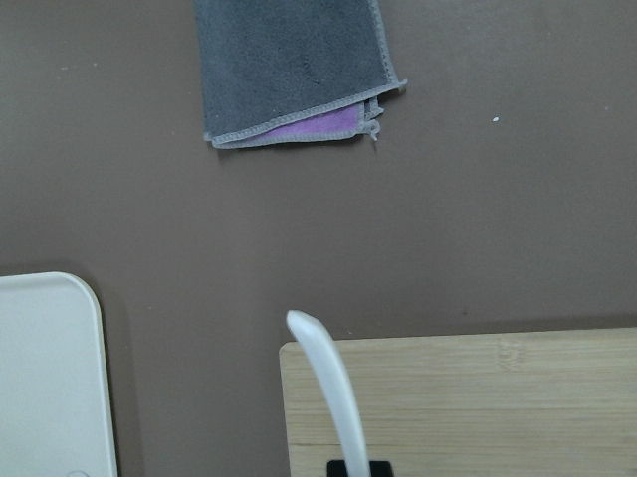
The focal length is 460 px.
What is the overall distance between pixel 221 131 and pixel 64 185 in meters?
0.132

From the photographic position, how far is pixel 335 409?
14.7 centimetres

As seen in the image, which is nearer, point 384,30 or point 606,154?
point 606,154

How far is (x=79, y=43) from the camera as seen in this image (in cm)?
33.1

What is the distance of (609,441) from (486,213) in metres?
0.143

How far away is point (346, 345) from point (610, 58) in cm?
22.6

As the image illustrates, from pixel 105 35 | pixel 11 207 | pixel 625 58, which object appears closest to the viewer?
pixel 625 58

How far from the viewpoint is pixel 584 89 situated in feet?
0.864

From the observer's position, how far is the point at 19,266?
34.8 centimetres

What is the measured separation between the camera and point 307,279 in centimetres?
30.1

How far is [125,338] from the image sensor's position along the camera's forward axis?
0.330 metres

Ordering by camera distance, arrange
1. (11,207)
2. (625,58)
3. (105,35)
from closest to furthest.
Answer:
(625,58)
(105,35)
(11,207)

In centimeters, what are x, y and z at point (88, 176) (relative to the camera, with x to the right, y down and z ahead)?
(-16.7, -4.4, 33.3)

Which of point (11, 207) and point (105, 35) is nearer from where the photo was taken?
point (105, 35)

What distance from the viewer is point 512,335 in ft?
0.862

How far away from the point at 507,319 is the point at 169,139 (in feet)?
0.820

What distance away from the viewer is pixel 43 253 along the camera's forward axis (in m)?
0.343

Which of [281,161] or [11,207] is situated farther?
[11,207]

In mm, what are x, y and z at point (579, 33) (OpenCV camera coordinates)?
(150, -117, 263)

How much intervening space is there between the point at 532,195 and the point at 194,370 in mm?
248

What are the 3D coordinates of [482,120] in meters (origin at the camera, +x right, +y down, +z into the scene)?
(0.098, -0.070, 0.275)

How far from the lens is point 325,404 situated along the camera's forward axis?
28.5 cm

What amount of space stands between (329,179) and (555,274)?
14.7 centimetres
